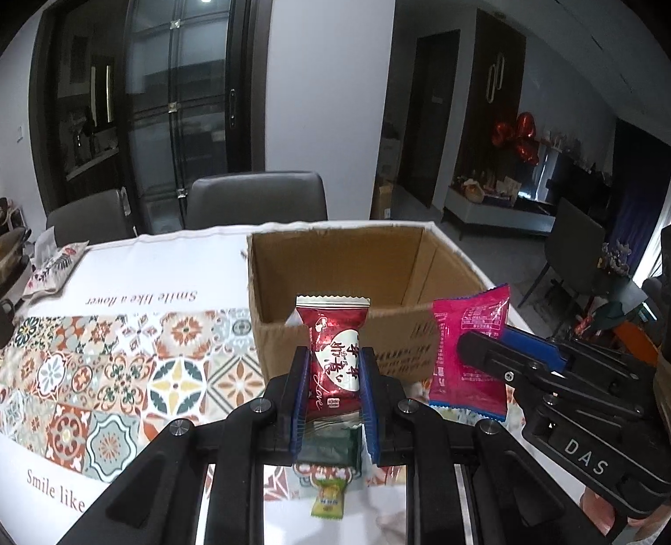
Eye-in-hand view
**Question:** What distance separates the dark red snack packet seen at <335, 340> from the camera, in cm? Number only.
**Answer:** 11

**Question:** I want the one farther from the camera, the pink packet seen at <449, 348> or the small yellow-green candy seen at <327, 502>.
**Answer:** small yellow-green candy

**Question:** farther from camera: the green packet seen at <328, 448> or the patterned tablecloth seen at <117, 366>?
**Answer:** patterned tablecloth

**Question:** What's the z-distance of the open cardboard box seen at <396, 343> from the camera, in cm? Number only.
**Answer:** 24

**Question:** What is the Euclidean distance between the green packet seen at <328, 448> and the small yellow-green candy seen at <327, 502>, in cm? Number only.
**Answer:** 6

